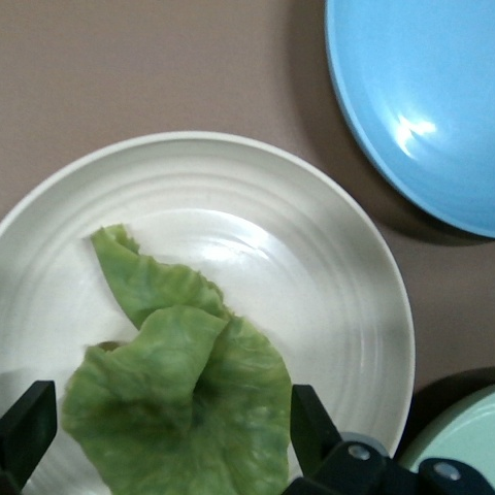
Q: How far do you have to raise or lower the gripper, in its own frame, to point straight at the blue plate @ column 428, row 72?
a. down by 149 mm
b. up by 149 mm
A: b
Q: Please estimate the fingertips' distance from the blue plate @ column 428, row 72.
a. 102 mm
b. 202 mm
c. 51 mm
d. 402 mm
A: b
